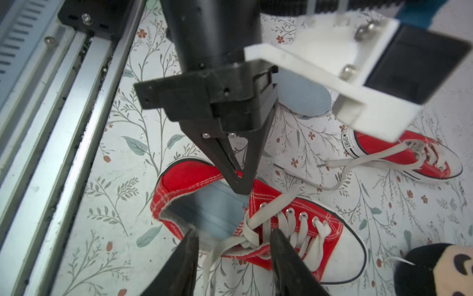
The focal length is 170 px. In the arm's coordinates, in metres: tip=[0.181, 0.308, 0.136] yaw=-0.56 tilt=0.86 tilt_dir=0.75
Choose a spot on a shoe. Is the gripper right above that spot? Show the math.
Shoe: pixel (247, 215)
Where the gripper would land: (206, 224)
Offset right in the image ≈ 0.026 m
Offset up in the image ≈ 0.011 m
Image right, in the arm's axes = (cos(yaw), sin(yaw)) = (cos(-0.56), sin(-0.56)) = (0.847, -0.531)
Image up, in the arm's axes = (-sin(yaw), cos(yaw)) = (0.531, 0.847)
Move = offset right × image right + offset up × image up = 0.026 × (0.847, -0.531) + 0.011 × (0.531, 0.847) = (0.028, -0.004) m
Target = tip + move = (0.181, 0.308) + (0.028, -0.004) = (0.209, 0.304) m
Length of the move = √(0.028² + (-0.004)²) = 0.028 m
Lined up (within 0.02 m)? 0.028 ≥ 0.02, so no
